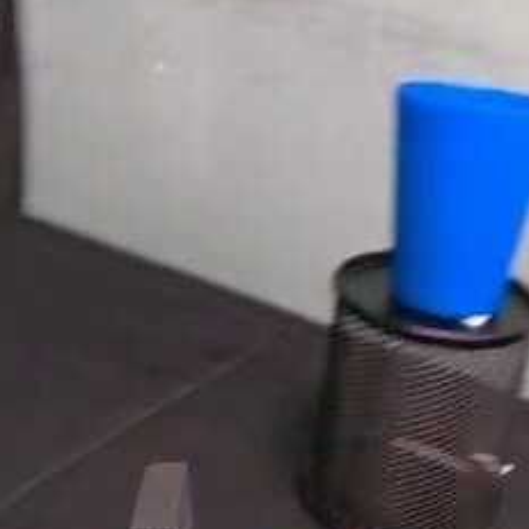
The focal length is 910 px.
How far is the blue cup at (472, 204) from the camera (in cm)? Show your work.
Actual span ≈ 4.8 cm
Endpoints: (397, 195), (527, 211)
Span in the image = √((527 - 397)² + (211 - 195)²) = 131 px
Distance = focal length × actual span / span in the image = 910 × 4.8 / 131 = 33.3 cm
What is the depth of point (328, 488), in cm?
36.8
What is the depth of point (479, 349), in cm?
32.8
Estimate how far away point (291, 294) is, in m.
0.918
